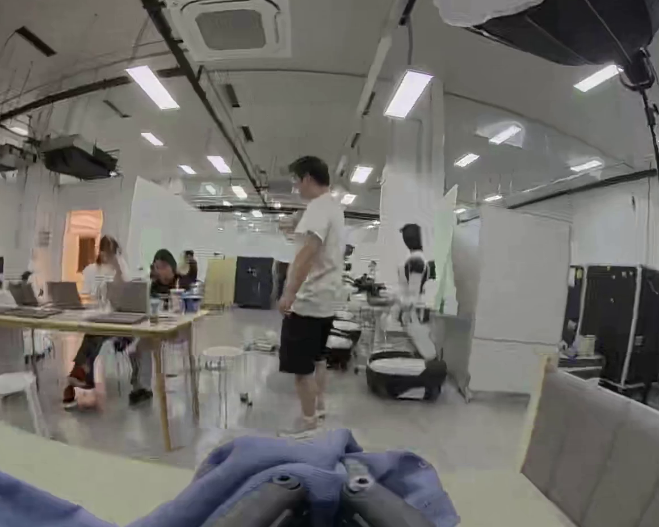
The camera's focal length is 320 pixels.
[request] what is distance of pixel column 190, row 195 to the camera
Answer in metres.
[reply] About 7.60 m.
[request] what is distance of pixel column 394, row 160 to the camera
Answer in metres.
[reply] About 5.76 m.
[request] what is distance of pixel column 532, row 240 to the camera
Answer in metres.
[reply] About 2.58 m.
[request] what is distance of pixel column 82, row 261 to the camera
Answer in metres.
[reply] About 5.71 m.
